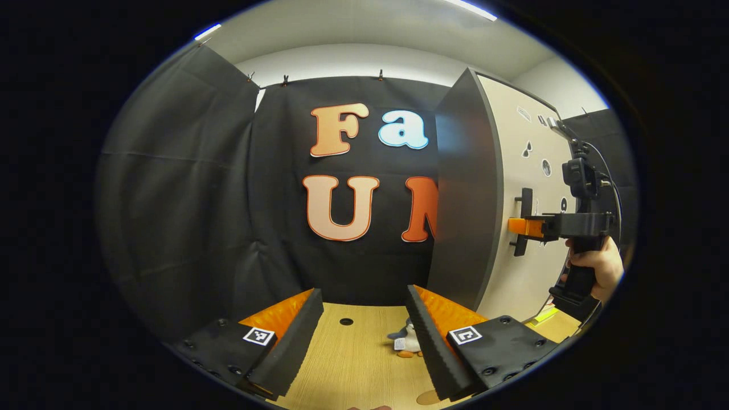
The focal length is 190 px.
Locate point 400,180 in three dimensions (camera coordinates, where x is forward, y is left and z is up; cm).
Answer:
(76.4, -15.9, 13.4)

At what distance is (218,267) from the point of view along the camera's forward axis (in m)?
0.537

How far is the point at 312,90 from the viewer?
0.791 meters

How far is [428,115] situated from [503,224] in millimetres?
767

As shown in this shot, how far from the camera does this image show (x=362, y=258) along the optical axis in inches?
30.83

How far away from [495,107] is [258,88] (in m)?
1.184

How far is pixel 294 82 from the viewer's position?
31.13 inches

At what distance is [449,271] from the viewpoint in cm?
45.9

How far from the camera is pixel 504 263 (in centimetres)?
27.3

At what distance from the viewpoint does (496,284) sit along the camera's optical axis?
0.278 meters

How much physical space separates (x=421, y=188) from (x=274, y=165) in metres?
0.687

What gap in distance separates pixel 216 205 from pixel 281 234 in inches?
13.72

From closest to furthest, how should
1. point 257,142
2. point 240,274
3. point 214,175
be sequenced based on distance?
point 214,175
point 240,274
point 257,142

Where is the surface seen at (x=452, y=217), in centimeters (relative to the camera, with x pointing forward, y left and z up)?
(48.4, -25.7, -3.3)

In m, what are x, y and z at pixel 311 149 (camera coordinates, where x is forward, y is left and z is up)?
(0.783, 0.243, 0.307)

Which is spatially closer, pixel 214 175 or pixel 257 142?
pixel 214 175

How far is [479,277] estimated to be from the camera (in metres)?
0.298

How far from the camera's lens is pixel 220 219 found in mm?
588

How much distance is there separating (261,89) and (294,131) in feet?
1.702

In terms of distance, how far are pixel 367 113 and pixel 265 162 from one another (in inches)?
22.12

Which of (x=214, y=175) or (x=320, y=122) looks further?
(x=320, y=122)

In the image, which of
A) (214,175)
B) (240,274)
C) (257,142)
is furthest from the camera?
(257,142)

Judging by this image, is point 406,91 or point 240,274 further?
point 406,91
